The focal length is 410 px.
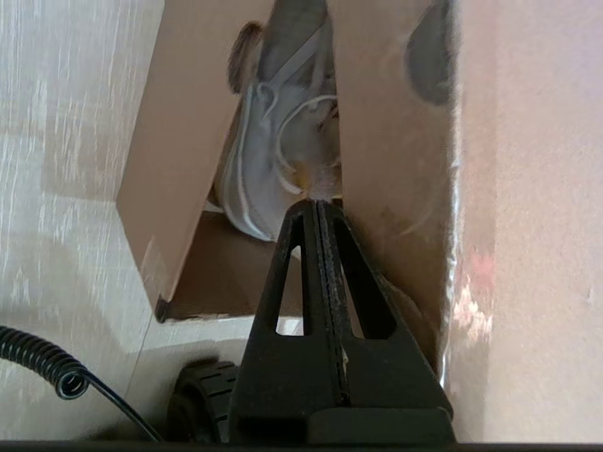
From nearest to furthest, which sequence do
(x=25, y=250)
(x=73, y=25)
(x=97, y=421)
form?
1. (x=73, y=25)
2. (x=25, y=250)
3. (x=97, y=421)

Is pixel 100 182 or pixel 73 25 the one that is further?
pixel 100 182

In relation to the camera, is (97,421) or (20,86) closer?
(20,86)

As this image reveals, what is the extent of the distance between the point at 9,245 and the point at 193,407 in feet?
0.797

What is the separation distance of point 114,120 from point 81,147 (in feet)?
0.114

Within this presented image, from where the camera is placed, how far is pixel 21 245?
0.335 meters

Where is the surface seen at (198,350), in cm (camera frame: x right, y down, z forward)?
(-12.6, 15.1, 48.6)

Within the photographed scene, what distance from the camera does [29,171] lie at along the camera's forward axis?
310 mm

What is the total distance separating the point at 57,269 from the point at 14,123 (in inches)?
5.50

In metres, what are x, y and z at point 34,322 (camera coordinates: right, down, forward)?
(-0.257, 0.093, 0.375)

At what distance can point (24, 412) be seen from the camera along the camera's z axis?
1.301ft

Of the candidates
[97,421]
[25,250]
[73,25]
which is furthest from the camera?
[97,421]

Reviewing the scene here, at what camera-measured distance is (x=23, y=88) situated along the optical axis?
0.280 metres

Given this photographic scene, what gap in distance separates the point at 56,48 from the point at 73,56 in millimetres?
12

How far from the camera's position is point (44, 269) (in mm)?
357

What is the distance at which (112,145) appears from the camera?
0.335 metres

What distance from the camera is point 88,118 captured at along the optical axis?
31.4cm

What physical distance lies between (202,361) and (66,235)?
0.229 m

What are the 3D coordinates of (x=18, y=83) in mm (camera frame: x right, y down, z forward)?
(-200, -101, 277)

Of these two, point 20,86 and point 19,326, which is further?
point 19,326

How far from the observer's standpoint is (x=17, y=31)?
0.860ft

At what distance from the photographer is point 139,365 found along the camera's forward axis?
0.451 metres
